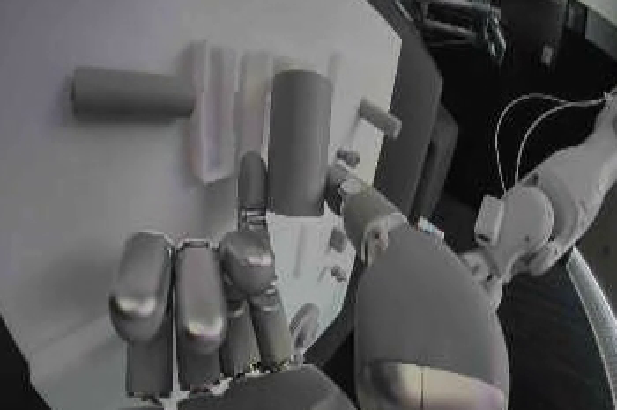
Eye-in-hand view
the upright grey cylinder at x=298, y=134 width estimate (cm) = 3.2
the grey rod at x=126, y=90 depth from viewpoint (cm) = 7.0
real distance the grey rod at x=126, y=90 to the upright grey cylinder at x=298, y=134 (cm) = 8.0
